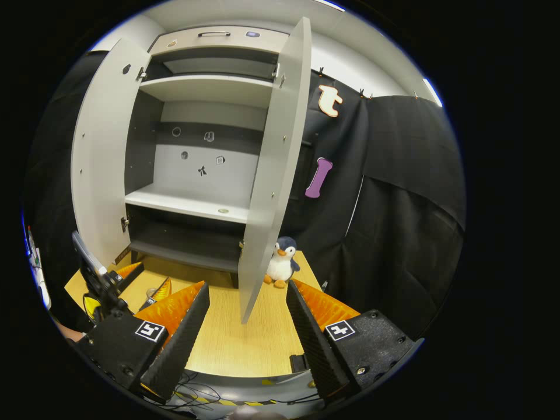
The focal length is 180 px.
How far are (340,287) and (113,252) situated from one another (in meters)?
1.458

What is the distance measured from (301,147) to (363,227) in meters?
0.733

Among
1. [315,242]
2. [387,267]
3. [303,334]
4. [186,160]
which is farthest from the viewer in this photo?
[315,242]

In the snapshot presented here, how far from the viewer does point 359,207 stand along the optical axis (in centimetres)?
119.0

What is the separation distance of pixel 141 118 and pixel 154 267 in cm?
71.5

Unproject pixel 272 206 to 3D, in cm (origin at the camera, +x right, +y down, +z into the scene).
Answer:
(-1.2, -0.6, 28.2)

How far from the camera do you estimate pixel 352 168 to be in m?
1.125

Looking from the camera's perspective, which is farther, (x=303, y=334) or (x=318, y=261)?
(x=318, y=261)

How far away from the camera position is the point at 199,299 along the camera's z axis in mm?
105

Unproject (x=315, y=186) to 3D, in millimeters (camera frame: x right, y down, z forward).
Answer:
(232, -169, 1118)

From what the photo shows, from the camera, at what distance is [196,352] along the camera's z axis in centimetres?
28.7

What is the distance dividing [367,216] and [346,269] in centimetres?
47.4

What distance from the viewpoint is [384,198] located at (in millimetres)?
1000

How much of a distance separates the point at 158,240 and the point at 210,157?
1.459ft

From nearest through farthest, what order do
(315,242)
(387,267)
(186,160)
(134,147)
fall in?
(134,147), (186,160), (387,267), (315,242)

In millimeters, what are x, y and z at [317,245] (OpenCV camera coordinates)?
(292, 292, 1290)

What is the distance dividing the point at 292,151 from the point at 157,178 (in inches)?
27.93

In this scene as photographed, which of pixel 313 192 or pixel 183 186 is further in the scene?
pixel 313 192

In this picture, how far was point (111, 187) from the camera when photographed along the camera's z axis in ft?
1.164

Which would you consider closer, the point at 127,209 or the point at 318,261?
the point at 127,209

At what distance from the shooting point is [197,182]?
2.338 ft

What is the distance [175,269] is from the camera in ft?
1.982

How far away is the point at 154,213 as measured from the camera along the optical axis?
65.8cm
